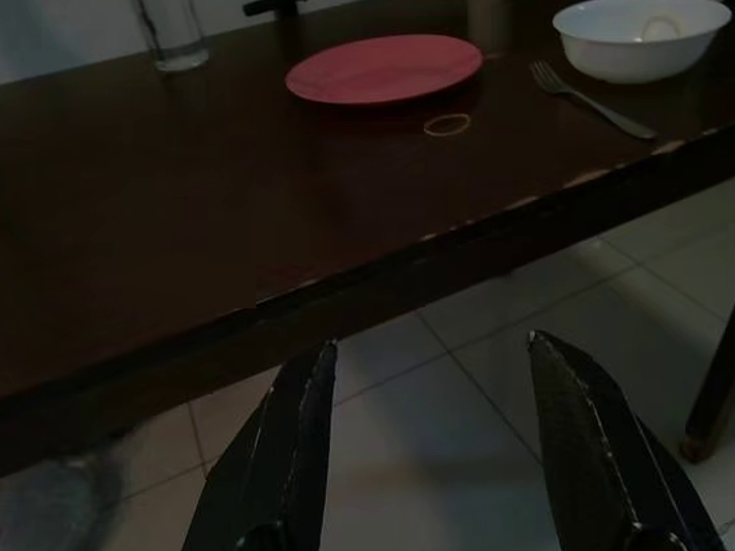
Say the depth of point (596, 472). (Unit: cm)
approx. 7.6 cm
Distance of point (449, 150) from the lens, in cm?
approx. 41.2 cm
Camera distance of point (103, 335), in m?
approx. 0.308 m
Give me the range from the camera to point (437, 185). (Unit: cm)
approx. 37.6 cm
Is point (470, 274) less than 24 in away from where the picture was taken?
yes
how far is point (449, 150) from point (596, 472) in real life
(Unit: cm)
approx. 35.9 cm
